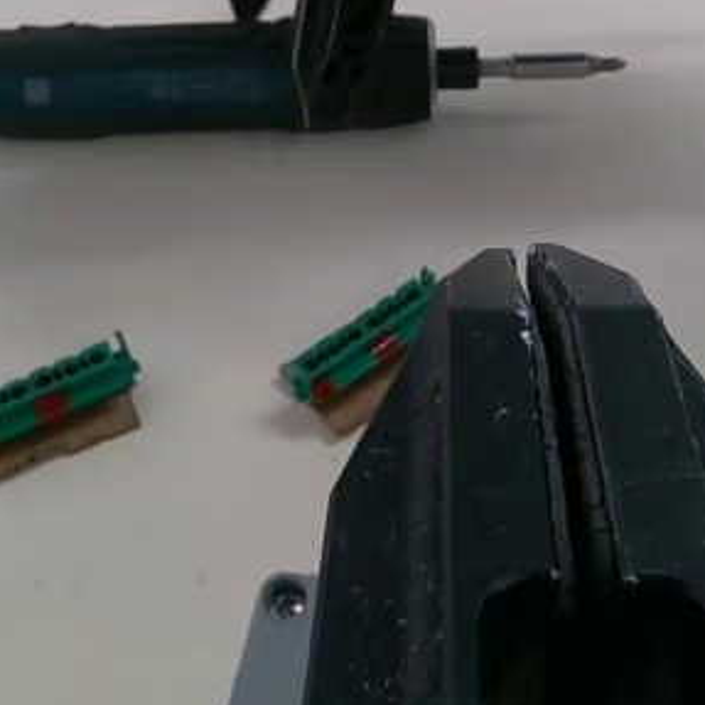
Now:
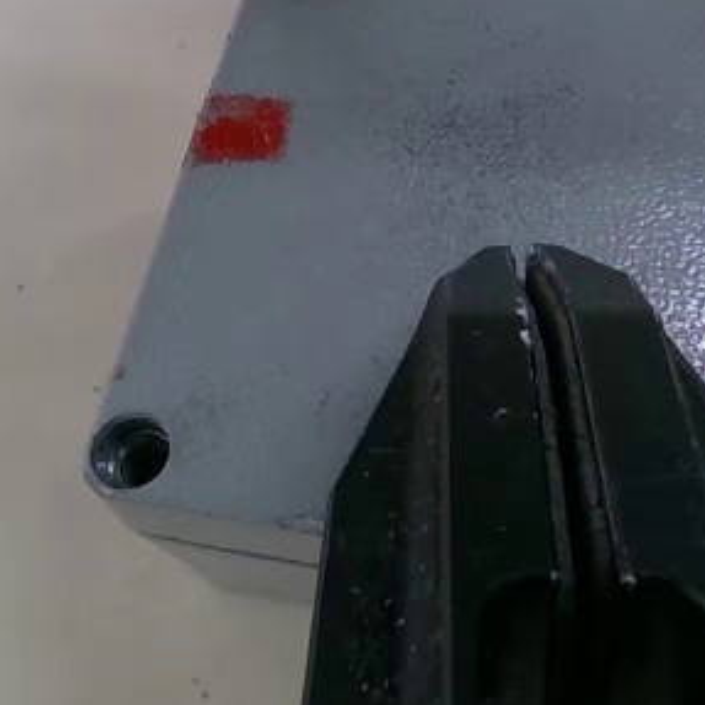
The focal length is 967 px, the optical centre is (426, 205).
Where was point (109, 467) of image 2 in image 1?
on the gripper
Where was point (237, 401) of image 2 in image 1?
out of view
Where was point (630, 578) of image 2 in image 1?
on the gripper
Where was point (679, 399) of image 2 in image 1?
on the gripper
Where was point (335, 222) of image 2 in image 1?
out of view
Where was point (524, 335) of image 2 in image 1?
on the gripper
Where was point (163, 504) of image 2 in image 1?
out of view
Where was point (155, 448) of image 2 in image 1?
on the gripper
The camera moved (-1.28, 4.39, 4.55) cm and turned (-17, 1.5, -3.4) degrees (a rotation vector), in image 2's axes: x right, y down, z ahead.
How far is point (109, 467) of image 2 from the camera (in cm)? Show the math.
In image 1: it moves with the camera, so can't triangulate
Estimated depth ≈ 9.4 cm
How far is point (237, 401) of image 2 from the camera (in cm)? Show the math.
In image 1: out of view, so can't triangulate
Estimated depth ≈ 9.6 cm
